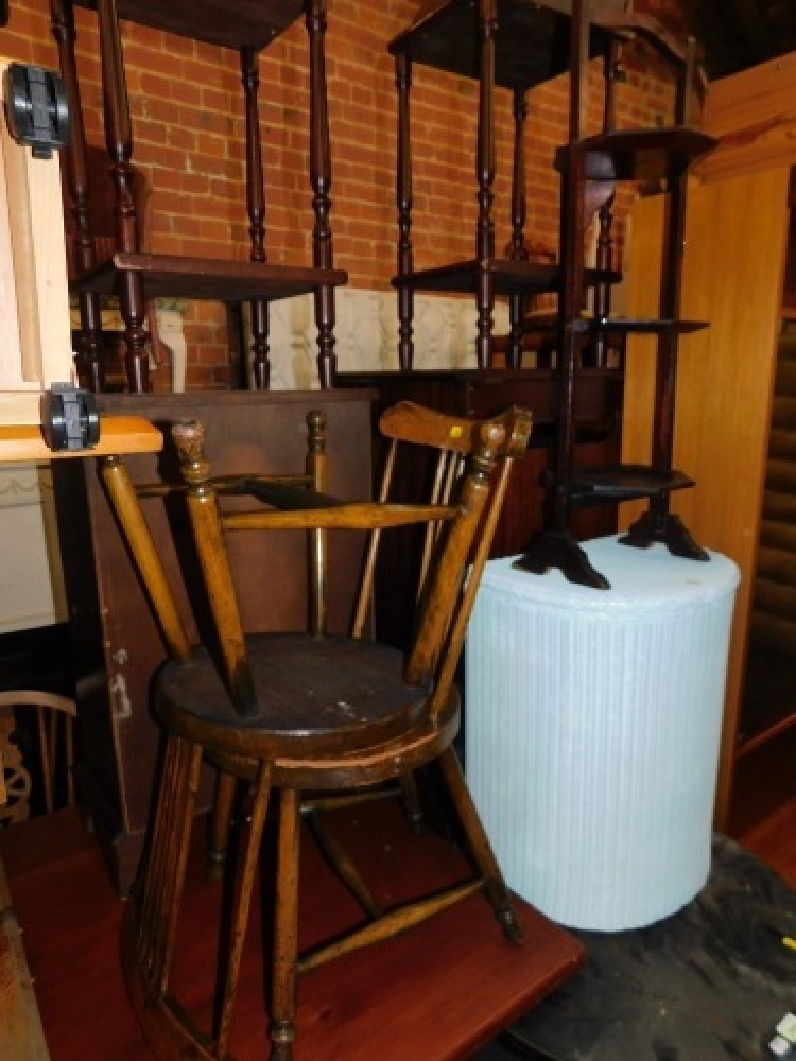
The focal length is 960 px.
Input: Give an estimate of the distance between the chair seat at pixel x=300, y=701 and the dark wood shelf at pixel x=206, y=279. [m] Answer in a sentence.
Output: The distance of the chair seat at pixel x=300, y=701 from the dark wood shelf at pixel x=206, y=279 is about 0.62 metres.
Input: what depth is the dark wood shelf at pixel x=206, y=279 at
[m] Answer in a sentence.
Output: From the viewpoint of this photo, the dark wood shelf at pixel x=206, y=279 is 1.37 metres away.
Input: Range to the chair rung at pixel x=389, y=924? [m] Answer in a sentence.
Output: From the viewpoint of this photo, the chair rung at pixel x=389, y=924 is 1.20 metres away.
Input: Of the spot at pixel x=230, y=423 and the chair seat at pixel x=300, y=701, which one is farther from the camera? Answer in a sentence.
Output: In terms of distance to the camera, between the chair seat at pixel x=300, y=701 and the spot at pixel x=230, y=423 the larger belongs to the spot at pixel x=230, y=423.
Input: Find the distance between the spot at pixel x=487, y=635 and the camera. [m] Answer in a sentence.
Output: The distance between the lens and the spot at pixel x=487, y=635 is 1.44 metres.
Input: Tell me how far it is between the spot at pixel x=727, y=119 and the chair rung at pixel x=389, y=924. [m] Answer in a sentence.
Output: The direct distance between the spot at pixel x=727, y=119 and the chair rung at pixel x=389, y=924 works out to 1.54 metres.
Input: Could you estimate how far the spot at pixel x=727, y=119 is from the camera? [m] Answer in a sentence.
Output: The distance between the camera and the spot at pixel x=727, y=119 comes out to 1.80 metres.
